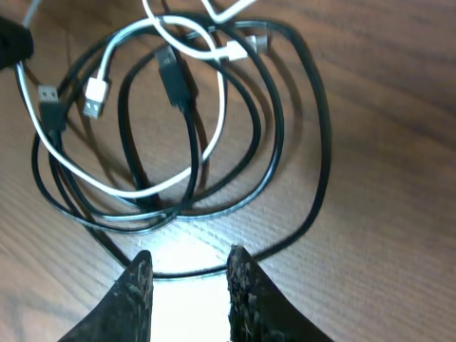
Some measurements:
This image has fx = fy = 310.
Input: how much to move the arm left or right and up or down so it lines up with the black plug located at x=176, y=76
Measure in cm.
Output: Left: 0.7 cm / up: 4.4 cm
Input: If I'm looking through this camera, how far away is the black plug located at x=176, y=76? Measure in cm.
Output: 19.5 cm
